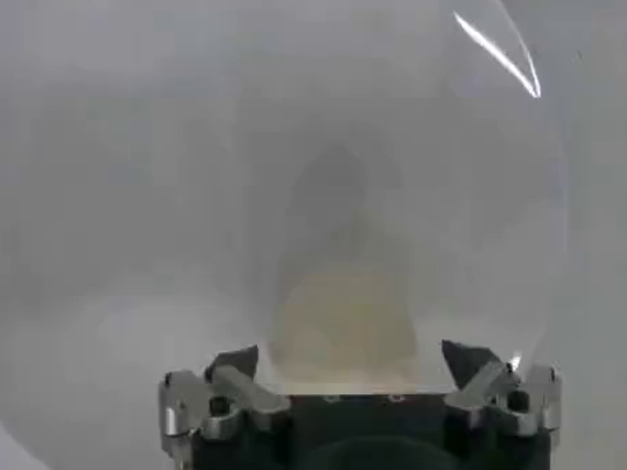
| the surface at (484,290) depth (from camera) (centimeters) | 25.2 |
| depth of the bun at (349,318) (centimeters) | 23.7 |
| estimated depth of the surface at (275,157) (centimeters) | 22.8 |
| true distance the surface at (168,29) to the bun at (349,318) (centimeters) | 16.5 |
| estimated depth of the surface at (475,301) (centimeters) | 25.1 |
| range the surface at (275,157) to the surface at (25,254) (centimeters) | 12.1 |
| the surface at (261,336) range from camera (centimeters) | 22.8 |
